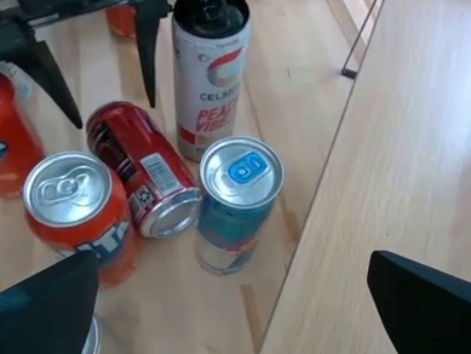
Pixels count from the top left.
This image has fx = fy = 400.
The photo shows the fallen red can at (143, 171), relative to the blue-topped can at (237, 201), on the left.
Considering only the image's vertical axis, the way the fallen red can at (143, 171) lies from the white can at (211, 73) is down.
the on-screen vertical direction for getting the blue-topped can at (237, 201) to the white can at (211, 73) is up
